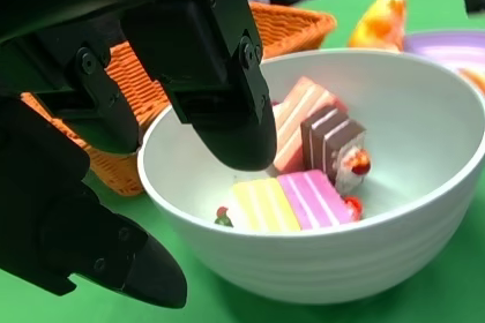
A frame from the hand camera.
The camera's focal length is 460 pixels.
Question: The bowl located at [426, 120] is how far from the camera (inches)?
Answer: 12 in, roughly.

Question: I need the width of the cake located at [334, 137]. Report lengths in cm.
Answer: I'd put it at 5 cm.

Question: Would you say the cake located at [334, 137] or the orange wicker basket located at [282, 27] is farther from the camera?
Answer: The farther one is the orange wicker basket.

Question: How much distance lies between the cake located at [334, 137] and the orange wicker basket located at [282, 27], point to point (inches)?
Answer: 9 in

